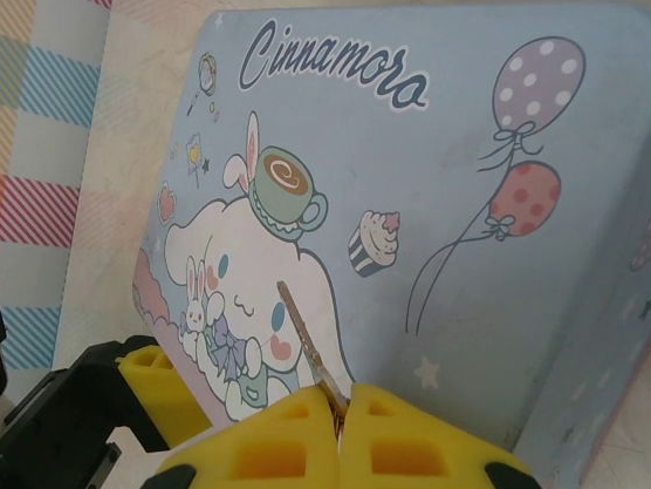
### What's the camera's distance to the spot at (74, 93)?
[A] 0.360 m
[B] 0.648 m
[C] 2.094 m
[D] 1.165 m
B

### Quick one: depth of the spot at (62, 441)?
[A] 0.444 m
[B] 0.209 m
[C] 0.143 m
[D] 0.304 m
B

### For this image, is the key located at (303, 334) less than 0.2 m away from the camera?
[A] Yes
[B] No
A

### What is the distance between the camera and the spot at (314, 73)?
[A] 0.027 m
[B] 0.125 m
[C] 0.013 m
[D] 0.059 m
B

